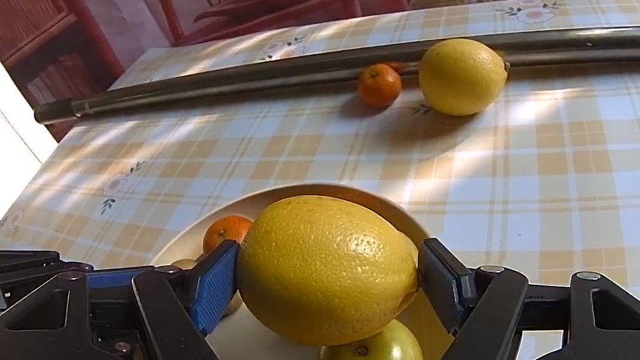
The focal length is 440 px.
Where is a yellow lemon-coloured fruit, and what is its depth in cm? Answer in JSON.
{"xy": [326, 272], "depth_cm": 11.3}
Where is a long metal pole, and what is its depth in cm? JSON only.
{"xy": [595, 44], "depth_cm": 28.7}
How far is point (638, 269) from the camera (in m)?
0.178
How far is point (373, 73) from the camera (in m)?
0.339
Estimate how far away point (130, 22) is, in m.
0.669
